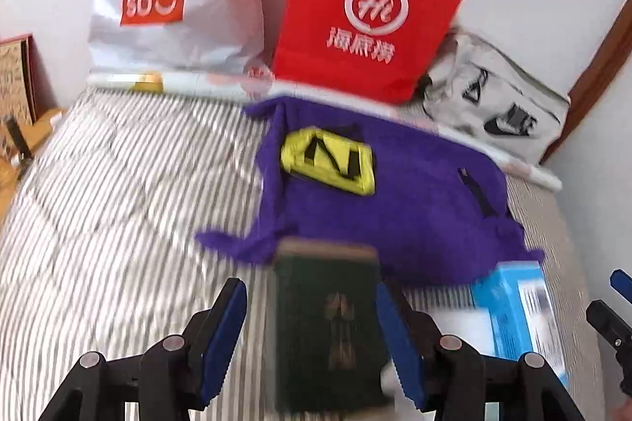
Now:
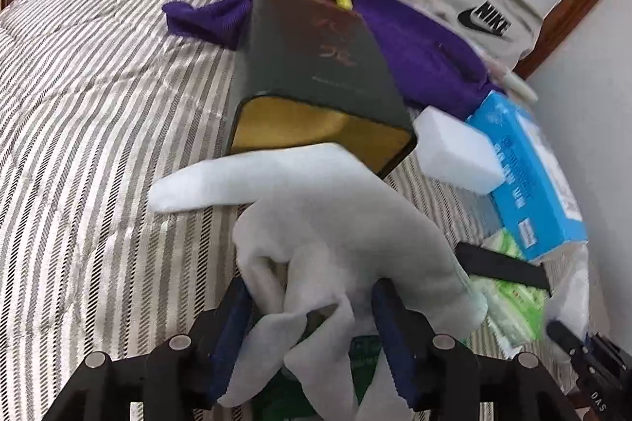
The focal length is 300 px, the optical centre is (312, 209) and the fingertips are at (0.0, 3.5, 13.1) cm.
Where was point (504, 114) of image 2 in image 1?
[506, 293]
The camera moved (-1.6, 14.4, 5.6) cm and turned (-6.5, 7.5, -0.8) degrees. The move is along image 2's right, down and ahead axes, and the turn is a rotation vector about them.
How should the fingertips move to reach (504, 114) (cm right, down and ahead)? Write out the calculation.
Match in image 1: (506, 293)
Lens distortion: too large to triangulate
Depth by eye ≈ 22.2 cm
Right of the camera ≈ 17.5 cm
Down from the camera ≈ -8.6 cm
From the fingertips = (right, down, depth) - fingertips = (17.5, -8.6, 22.2) - (0.0, 3.5, 13.1) = (17.5, -12.1, 9.1) cm
Between the fingers? no
